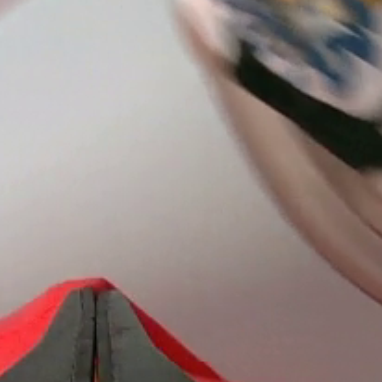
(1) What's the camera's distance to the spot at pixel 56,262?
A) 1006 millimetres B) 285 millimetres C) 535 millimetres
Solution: C
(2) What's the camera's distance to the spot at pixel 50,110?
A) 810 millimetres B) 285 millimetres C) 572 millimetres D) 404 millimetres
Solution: C
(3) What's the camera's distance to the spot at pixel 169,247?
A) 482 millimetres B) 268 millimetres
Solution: A
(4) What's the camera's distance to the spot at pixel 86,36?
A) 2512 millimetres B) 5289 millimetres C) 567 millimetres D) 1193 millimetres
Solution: C
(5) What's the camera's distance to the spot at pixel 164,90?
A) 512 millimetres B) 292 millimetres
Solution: A
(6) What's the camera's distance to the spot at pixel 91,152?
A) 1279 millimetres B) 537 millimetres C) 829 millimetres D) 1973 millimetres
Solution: B
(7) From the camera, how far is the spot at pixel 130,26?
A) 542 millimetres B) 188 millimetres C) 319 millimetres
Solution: A
